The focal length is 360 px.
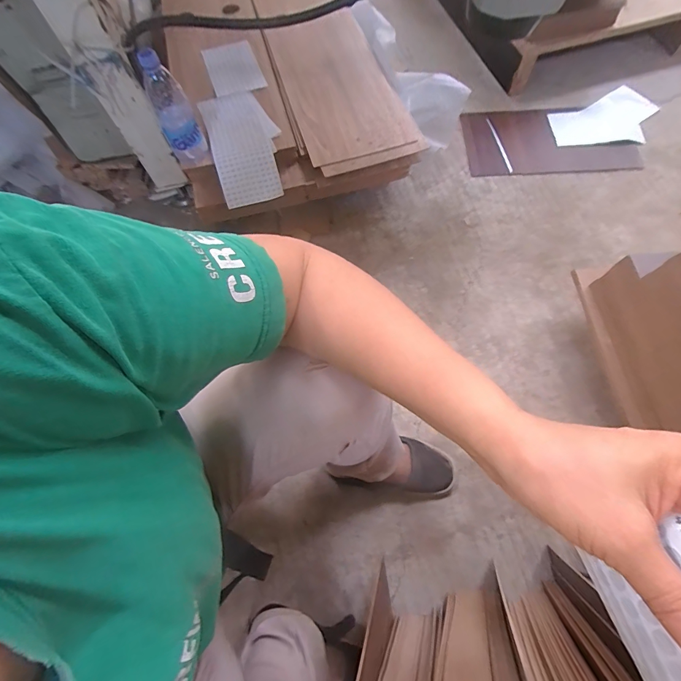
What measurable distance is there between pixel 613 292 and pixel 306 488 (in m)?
0.657

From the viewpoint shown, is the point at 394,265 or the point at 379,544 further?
the point at 394,265

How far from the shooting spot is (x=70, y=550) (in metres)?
0.155

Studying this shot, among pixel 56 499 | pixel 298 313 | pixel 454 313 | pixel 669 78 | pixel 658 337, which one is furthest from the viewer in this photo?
pixel 669 78

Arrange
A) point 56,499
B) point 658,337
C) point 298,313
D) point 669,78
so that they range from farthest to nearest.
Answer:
1. point 669,78
2. point 658,337
3. point 298,313
4. point 56,499

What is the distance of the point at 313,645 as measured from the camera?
19.90 inches

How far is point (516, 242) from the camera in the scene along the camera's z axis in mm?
862

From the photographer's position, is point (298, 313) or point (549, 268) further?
point (549, 268)

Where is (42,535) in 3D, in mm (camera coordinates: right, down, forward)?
(-120, 79, 144)

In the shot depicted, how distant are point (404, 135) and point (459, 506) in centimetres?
79.7

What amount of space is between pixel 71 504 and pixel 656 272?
745 millimetres

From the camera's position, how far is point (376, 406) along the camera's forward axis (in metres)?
0.319

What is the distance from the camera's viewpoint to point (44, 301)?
130 millimetres

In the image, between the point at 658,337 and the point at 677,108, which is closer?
the point at 658,337

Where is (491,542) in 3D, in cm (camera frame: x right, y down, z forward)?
(26.3, 35.2, 62.4)

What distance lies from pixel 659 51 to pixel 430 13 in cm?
69.5

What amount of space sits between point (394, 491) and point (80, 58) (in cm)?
95.9

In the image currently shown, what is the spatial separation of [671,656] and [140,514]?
0.269 metres

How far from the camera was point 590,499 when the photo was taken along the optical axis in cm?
16.2

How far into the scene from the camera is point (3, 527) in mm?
133

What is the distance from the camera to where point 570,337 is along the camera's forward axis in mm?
766

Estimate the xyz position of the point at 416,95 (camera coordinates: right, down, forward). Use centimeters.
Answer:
(19.4, -62.6, 91.4)

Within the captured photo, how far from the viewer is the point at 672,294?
1.744 feet
